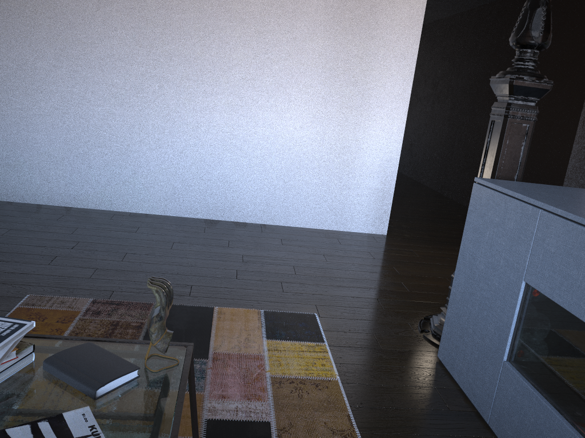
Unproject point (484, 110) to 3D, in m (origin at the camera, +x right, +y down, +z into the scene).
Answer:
(2.26, -1.32, 5.97)

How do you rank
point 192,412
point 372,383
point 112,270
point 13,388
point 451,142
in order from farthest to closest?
point 451,142 > point 112,270 > point 372,383 > point 192,412 > point 13,388

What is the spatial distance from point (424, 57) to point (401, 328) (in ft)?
21.4

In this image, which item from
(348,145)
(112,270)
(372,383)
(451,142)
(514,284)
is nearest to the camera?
(514,284)

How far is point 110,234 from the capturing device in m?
3.48

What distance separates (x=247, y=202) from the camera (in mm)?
4187

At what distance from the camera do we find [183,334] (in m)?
2.22

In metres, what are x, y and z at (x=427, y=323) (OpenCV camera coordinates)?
(0.70, 0.53, 2.65)

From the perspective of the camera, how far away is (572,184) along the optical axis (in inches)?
175

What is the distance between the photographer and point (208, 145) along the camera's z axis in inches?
159

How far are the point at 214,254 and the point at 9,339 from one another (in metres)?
2.25

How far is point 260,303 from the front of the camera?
2.66 metres

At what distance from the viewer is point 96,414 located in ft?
3.38

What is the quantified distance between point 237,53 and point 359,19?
0.98 m

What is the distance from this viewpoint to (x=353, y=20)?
3.91 m

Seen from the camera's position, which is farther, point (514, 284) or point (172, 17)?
point (172, 17)

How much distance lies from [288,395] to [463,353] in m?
0.74

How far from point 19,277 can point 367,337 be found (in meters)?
1.80

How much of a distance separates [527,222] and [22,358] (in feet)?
5.04

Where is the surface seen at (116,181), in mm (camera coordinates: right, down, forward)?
(-1402, -328, 4031)

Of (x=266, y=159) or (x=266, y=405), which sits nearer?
(x=266, y=405)

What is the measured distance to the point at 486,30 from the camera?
6.09 m
